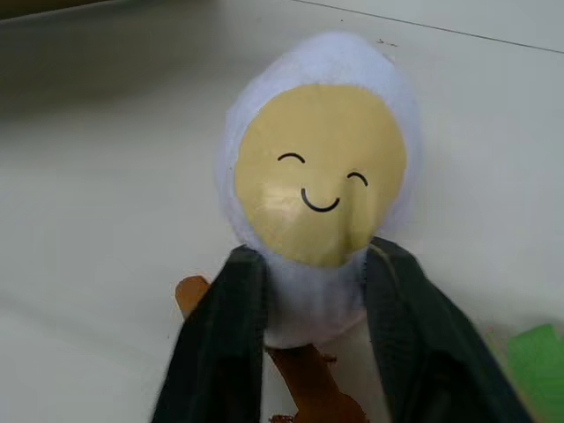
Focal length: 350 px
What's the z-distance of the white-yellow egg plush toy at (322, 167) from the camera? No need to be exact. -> Approx. 8 cm.
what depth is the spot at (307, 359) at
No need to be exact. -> Approx. 10 cm.
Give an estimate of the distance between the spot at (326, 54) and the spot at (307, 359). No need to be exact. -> Approx. 9 cm.
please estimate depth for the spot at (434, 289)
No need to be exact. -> Approx. 7 cm.
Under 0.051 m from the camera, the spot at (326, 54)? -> Nope.
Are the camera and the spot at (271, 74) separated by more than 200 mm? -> Nope.
